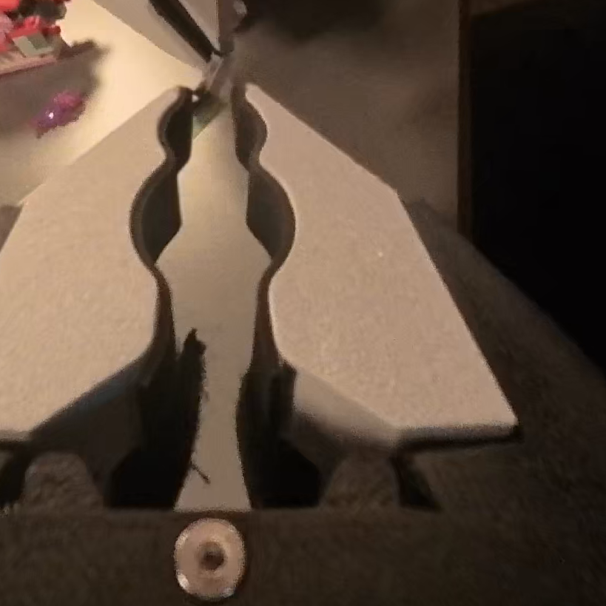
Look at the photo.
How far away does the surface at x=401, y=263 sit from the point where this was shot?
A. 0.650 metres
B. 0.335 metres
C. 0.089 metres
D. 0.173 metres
C
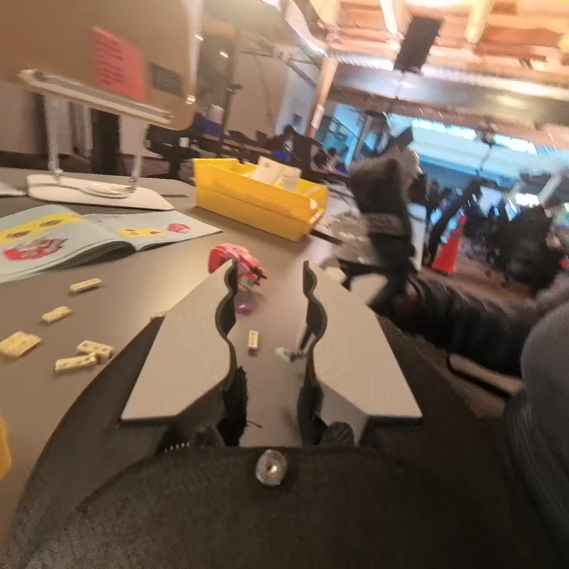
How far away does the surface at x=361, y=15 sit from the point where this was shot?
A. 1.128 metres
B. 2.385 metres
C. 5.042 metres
C
